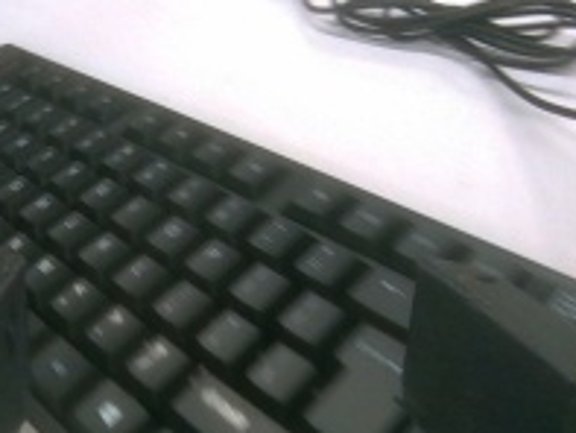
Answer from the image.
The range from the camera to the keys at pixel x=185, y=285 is 7.6 inches.
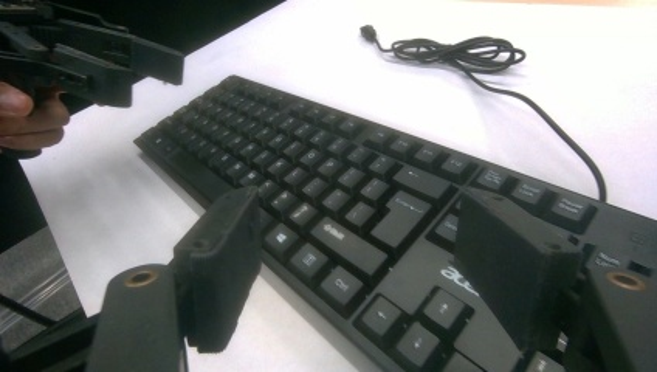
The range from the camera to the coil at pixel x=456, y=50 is 12.2 inches.
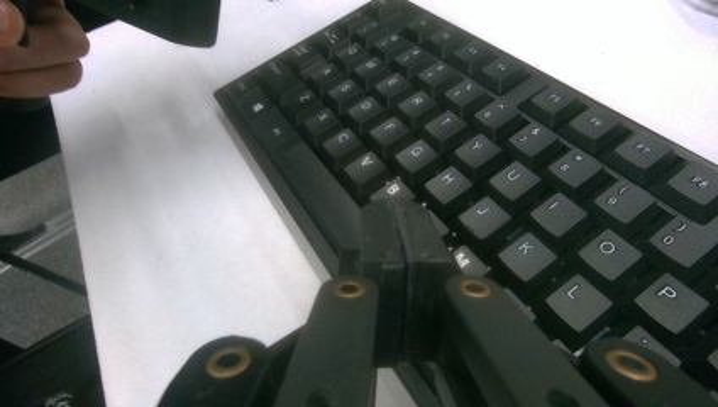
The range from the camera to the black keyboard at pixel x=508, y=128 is 5.9 inches.
